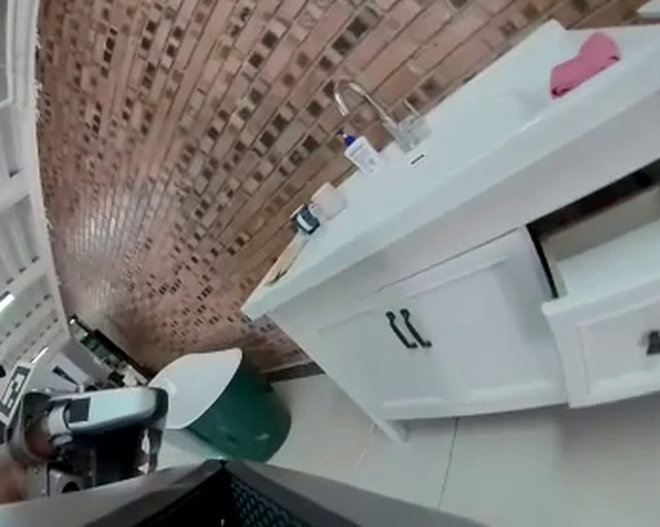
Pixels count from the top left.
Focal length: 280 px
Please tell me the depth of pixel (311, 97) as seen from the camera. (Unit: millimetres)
943 millimetres

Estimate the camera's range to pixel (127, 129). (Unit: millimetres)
1209 millimetres

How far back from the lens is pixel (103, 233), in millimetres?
1860 millimetres

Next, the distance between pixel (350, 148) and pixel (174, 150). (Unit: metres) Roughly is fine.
0.85 metres

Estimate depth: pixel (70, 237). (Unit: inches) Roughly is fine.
83 inches

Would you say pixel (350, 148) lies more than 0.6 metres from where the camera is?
yes

